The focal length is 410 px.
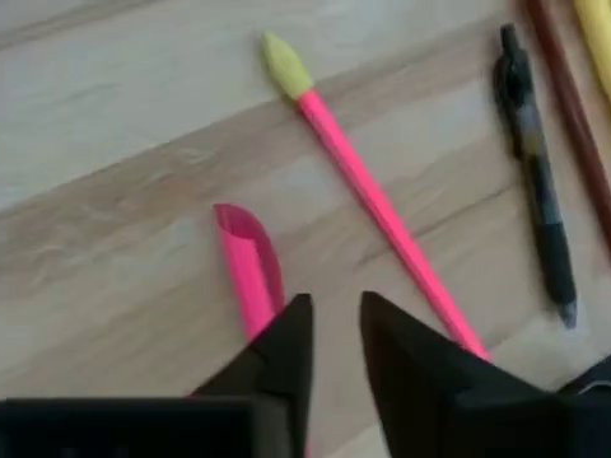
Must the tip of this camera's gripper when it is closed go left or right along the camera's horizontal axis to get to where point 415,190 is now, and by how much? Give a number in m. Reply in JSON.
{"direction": "right", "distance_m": 0.038}

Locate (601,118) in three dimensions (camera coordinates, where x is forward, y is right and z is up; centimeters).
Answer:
(20.0, 14.2, 5.3)

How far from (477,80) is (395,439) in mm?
150

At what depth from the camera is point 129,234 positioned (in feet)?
0.448

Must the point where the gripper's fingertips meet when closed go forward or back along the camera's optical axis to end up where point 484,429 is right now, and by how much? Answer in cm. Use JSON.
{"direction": "back", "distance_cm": 6.0}

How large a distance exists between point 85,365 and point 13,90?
0.296 feet

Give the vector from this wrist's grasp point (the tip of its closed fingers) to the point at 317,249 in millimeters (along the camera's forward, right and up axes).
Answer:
(50, -3, 12)

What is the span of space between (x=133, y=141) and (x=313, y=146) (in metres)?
0.063

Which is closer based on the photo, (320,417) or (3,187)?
(3,187)

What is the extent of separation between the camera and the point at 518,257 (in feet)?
0.636

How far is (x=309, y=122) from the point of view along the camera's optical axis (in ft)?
0.500

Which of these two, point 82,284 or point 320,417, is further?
point 320,417

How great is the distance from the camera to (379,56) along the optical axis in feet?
0.520

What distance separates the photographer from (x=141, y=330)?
0.141 metres

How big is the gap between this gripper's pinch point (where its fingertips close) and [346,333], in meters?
0.064

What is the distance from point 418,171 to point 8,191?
0.146 m

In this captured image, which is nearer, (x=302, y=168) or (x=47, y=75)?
(x=47, y=75)

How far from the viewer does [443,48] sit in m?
0.167

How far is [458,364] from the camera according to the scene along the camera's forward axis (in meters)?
0.068

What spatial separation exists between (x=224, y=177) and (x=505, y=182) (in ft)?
0.410

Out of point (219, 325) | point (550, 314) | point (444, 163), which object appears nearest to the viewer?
point (219, 325)

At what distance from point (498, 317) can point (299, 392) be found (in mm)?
159

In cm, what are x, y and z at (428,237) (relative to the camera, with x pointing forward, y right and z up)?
(17.6, 5.2, -0.4)

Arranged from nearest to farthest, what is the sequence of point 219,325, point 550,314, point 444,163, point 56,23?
point 56,23, point 219,325, point 444,163, point 550,314

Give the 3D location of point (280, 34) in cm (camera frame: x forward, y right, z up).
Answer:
(14.5, -0.9, 6.8)

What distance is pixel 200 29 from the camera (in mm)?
136

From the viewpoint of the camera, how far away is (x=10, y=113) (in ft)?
0.398
